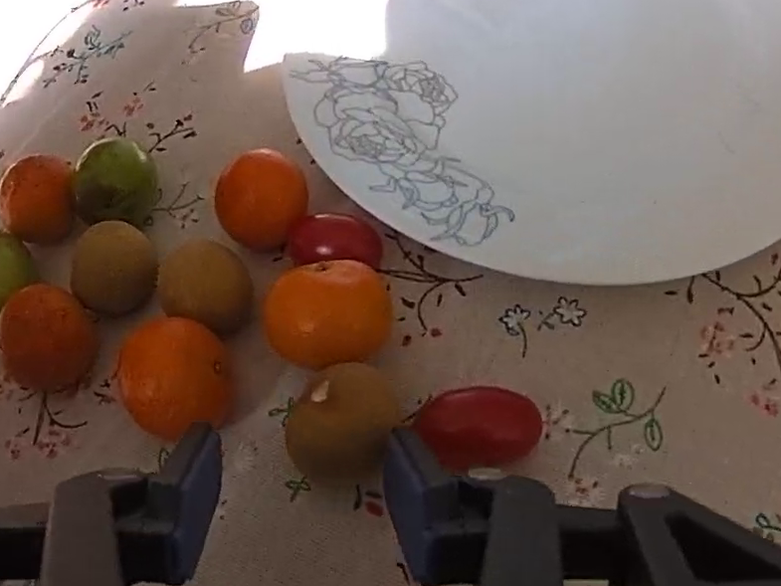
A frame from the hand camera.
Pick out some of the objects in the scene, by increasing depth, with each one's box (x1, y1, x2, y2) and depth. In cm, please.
red cherry tomato: [413, 386, 543, 473], 16.9 cm
brown round fruit: [285, 363, 403, 484], 17.0 cm
small orange fruit: [115, 316, 233, 442], 18.4 cm
small orange fruit: [263, 260, 392, 370], 18.5 cm
brown round fruit: [158, 239, 254, 337], 20.4 cm
red cherry tomato: [287, 213, 383, 269], 21.0 cm
small orange fruit: [214, 148, 308, 251], 21.5 cm
brown round fruit: [70, 220, 158, 316], 21.8 cm
green round fruit: [72, 136, 159, 226], 23.2 cm

